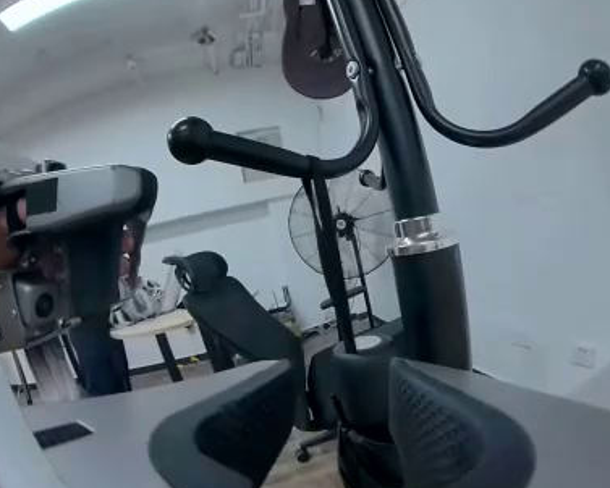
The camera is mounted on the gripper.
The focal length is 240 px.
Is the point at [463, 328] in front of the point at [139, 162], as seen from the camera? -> Yes
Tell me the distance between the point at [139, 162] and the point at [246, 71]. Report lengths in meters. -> It comes to 1.57 m.
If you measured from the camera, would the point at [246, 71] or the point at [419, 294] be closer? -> The point at [419, 294] is closest.
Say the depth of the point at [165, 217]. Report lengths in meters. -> Around 2.36 m.
